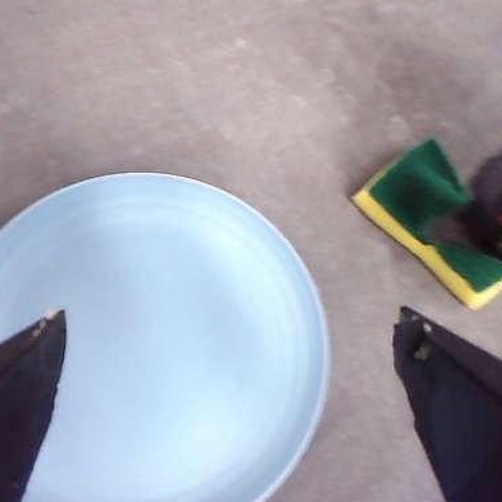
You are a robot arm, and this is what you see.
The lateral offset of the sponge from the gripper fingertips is 119 mm right.
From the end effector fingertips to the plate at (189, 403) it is 34 mm.
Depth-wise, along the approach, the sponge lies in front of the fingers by 266 mm.
